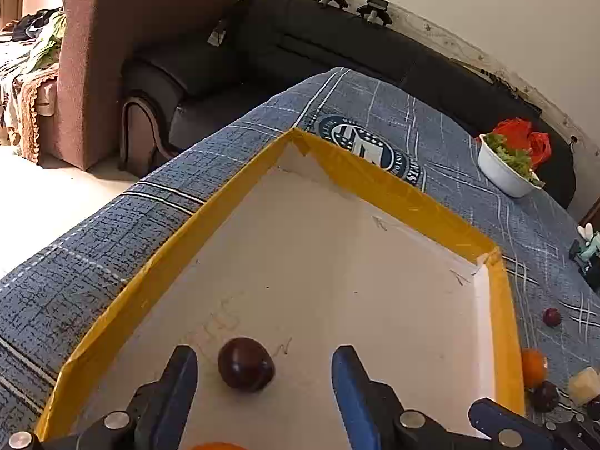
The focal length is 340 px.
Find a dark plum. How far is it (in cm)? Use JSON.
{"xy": [245, 365], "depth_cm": 15.3}
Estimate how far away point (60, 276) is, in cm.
16.5
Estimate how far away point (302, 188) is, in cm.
28.8
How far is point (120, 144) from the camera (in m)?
1.33
